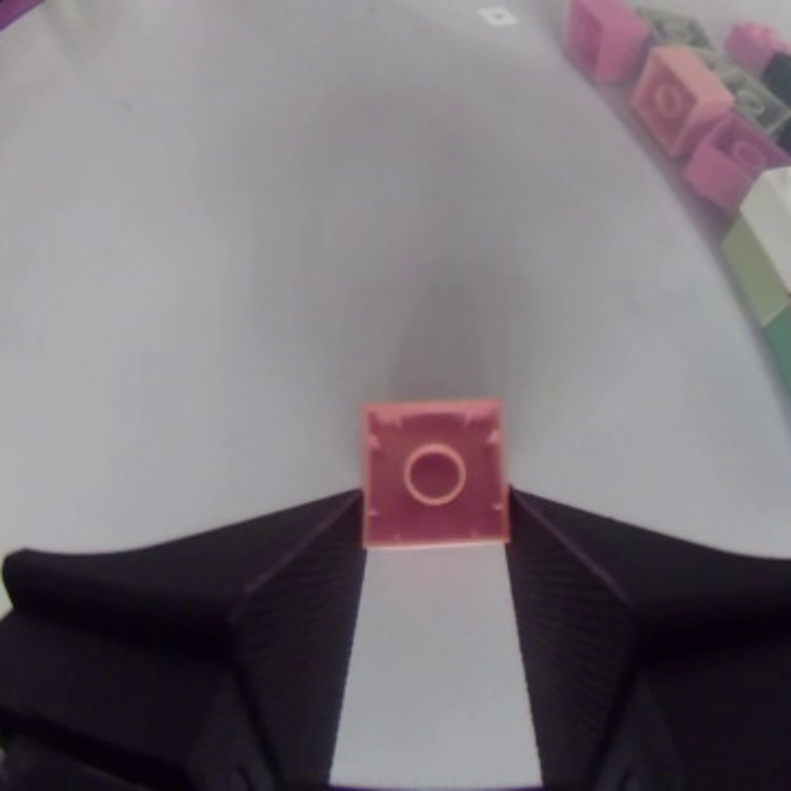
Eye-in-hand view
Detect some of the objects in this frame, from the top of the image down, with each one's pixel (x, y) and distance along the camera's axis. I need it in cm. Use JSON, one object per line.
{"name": "green toy brick", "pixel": [666, 27], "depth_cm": 16.5}
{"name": "green toy brick", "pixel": [752, 269], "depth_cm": 13.3}

